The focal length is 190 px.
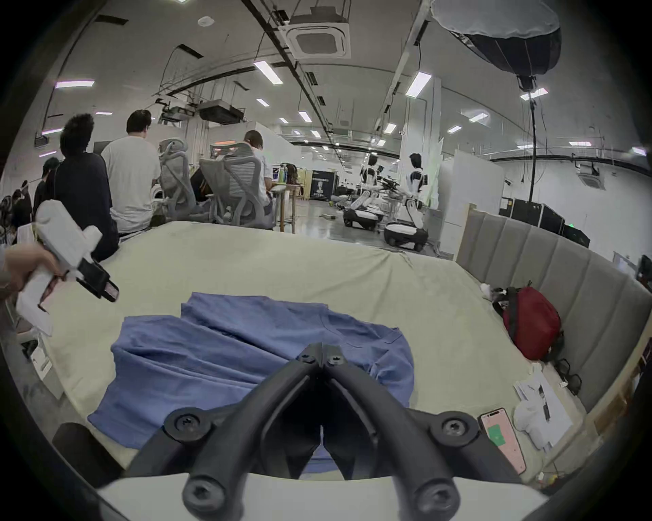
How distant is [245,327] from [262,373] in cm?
11.9

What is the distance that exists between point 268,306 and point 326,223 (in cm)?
349.3

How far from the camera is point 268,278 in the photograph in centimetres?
59.5

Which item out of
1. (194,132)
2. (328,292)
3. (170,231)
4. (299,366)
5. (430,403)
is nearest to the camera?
(299,366)

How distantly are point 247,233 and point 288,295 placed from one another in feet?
2.14

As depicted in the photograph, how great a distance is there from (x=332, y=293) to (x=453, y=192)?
122.05 inches

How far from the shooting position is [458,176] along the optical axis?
2440 mm

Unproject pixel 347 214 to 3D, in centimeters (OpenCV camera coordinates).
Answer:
(42.9, -93.4, 376.5)

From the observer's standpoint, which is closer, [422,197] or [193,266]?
[193,266]

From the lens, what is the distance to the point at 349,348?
35.9cm

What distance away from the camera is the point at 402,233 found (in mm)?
2838

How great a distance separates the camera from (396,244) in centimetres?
294.6

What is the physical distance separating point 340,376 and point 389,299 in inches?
20.79

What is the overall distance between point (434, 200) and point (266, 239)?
283.3cm

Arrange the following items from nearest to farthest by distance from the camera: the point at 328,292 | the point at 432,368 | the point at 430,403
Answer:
the point at 430,403
the point at 432,368
the point at 328,292

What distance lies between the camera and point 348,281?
25.57 inches

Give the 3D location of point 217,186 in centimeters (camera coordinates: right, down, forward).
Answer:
(-75.7, -51.9, 115.0)

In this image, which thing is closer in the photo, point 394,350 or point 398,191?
point 394,350

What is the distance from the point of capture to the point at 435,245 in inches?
116.49

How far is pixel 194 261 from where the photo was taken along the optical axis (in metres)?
0.63

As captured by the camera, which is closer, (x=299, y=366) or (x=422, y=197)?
(x=299, y=366)

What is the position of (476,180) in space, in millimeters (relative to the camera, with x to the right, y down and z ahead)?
(2486, -1326, 2369)

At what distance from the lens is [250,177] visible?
3.804 ft
